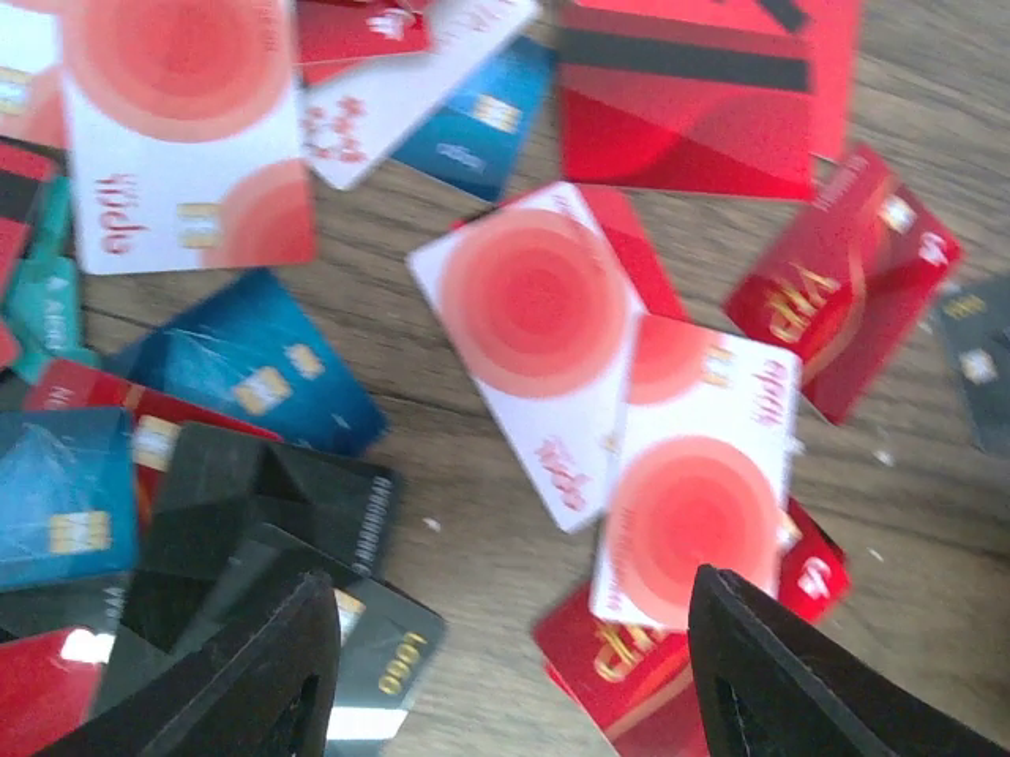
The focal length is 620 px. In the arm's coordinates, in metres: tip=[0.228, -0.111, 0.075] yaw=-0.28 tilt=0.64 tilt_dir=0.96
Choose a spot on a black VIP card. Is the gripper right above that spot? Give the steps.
Black VIP card: at (972, 316)
Going straight down, the gripper lands at: (455, 559)
Error right in the picture: about 0.176 m
Error up in the picture: about 0.075 m
Picture right, in the arm's axes = (cos(yaw), sin(yaw)) = (cos(-0.28), sin(-0.28)) = (0.961, -0.276)
Picture up, in the arm's axes = (-sin(yaw), cos(yaw)) = (0.276, 0.961)
Move = error right * picture right + error up * picture up = 0.176 * (0.961, -0.276) + 0.075 * (0.276, 0.961) = (0.190, 0.023) m
New position = tip + move = (0.228, -0.111) + (0.190, 0.023) = (0.418, -0.088) m
Length of the move = sqrt(0.190^2 + 0.023^2) = 0.191 m
Lined up (within 0.02 m)? 0.191 >= 0.02, so no
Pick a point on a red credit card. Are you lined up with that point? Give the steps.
Red credit card: at (51, 678)
Going straight down, the gripper lands at: (455, 559)
Error right in the picture: about -0.087 m
Error up in the picture: about -0.021 m
Picture right, in the arm's axes = (cos(yaw), sin(yaw)) = (cos(-0.28), sin(-0.28)) = (0.961, -0.276)
Picture up, in the arm's axes = (-sin(yaw), cos(yaw)) = (0.276, 0.961)
Move = error right * picture right + error up * picture up = -0.087 * (0.961, -0.276) + (-0.021) * (0.276, 0.961) = (-0.089, 0.004) m
New position = tip + move = (0.228, -0.111) + (-0.089, 0.004) = (0.139, -0.107) m
Length of the move = sqrt((-0.089)^2 + 0.004^2) = 0.089 m
Lined up (within 0.02 m)? 0.089 >= 0.02, so no
